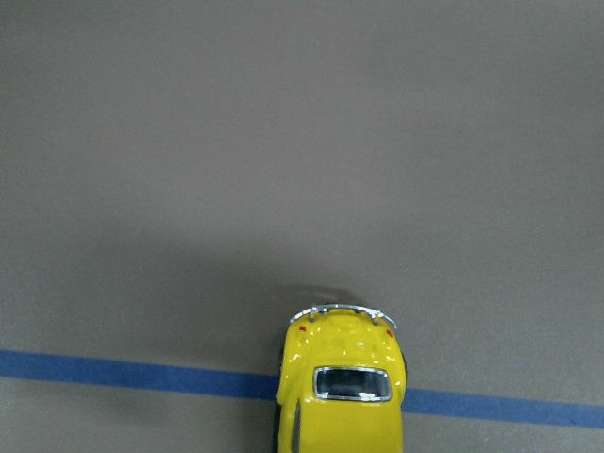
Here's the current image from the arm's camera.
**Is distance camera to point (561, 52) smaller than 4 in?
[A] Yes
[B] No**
B

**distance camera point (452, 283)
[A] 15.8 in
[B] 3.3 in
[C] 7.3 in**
C

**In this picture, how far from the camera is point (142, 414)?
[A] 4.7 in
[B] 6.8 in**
B

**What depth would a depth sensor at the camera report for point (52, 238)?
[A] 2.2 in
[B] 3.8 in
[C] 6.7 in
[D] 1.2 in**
C

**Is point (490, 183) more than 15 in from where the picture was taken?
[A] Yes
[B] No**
B

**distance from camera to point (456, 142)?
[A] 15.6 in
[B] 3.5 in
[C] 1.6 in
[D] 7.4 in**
D

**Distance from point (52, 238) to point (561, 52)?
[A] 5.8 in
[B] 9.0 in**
B

